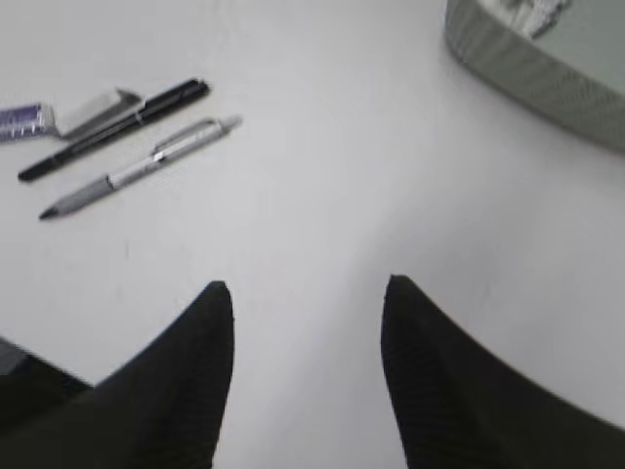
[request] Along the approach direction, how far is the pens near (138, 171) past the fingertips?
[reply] Approximately 20.2 centimetres.
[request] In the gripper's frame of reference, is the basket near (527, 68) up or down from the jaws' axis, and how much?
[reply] Up 4.0 centimetres.
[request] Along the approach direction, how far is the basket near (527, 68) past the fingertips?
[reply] Approximately 15.5 centimetres.
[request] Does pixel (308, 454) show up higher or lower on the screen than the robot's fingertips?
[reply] Lower.
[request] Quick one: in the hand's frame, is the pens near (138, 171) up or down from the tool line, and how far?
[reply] Down 3.0 centimetres.
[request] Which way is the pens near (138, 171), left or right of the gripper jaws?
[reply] Left.
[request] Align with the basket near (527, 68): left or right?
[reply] Right.
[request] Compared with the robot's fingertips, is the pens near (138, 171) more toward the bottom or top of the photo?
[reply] Top.
